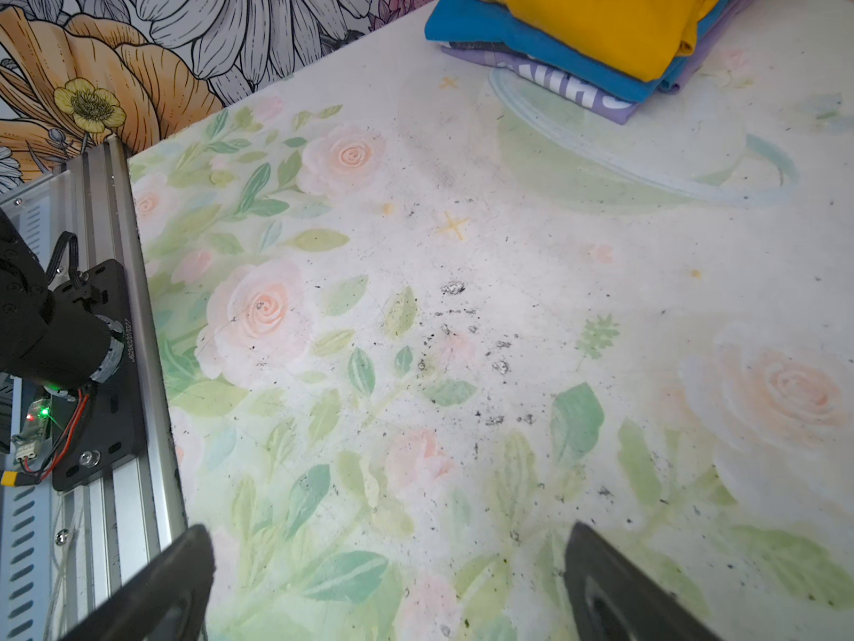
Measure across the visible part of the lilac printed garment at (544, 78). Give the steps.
True span ≈ 17.4 cm
Opposite edges: (473, 49), (631, 114)
Apparent span = √((631 - 473)² + (114 - 49)²) = 171 px
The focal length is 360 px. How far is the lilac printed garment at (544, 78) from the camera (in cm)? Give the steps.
Distance = focal length × true span / apparent span = 360 × 17.4 / 171 = 36.6 cm
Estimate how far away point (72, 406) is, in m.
0.295
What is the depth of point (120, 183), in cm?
42.5
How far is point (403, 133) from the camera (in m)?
0.368
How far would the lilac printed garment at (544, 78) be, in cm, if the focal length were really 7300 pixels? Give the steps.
Distance = focal length × true span / apparent span = 7300 × 17.4 / 171 = 742.8 cm
